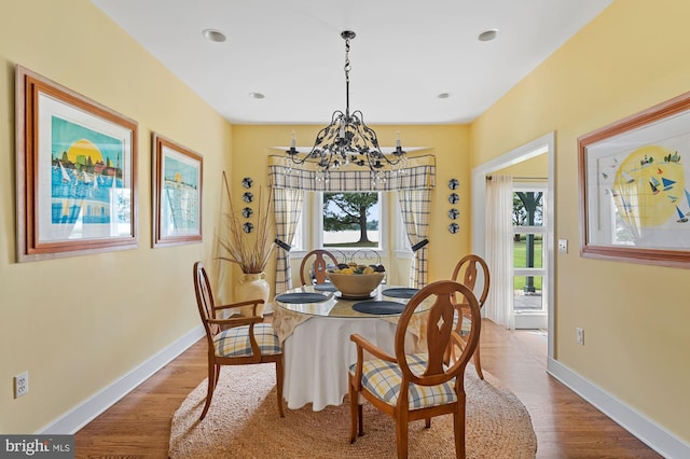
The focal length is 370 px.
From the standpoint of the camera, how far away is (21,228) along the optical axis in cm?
187

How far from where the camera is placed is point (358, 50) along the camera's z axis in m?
3.00

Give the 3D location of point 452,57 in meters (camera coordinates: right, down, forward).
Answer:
(0.91, -1.46, 3.13)

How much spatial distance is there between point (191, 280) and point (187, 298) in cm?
20

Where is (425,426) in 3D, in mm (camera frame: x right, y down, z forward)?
(493, 1208, 2264)

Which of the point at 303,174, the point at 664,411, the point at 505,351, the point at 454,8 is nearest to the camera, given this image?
the point at 664,411

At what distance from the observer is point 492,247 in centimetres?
481

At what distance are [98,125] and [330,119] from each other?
2.92 meters

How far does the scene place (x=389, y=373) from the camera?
188 cm

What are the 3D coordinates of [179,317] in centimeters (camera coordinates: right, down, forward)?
(-163, 87, 364)

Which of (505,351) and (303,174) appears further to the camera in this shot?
(303,174)

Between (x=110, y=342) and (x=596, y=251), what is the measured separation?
11.4 ft

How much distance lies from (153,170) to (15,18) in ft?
4.69

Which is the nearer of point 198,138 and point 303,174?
point 198,138

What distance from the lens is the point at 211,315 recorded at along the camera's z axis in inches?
100

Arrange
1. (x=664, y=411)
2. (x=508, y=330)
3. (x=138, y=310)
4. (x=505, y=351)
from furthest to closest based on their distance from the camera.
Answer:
(x=508, y=330) > (x=505, y=351) > (x=138, y=310) > (x=664, y=411)

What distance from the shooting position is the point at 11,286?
1831mm

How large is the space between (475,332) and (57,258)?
2.31 meters

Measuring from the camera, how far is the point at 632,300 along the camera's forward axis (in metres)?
2.28

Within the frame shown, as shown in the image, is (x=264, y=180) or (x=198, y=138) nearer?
(x=198, y=138)

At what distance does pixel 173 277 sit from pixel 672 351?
3.74 meters

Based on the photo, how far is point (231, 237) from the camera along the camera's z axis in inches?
199

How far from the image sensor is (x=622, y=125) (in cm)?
232
